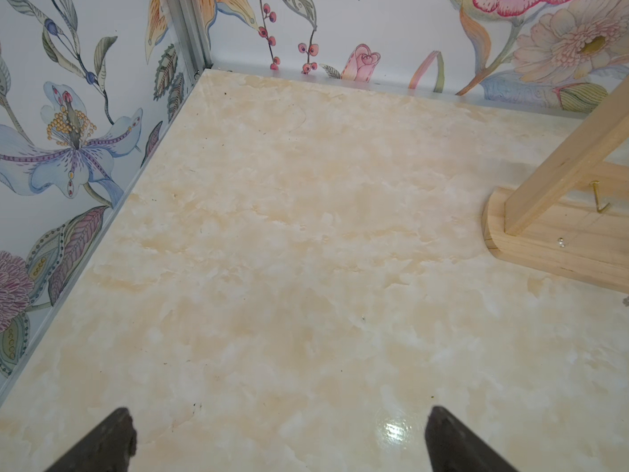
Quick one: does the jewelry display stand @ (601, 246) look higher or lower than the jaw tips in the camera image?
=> Higher
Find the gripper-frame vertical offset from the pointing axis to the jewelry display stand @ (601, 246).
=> Down by 4.3 cm
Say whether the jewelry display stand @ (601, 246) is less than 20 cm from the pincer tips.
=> No
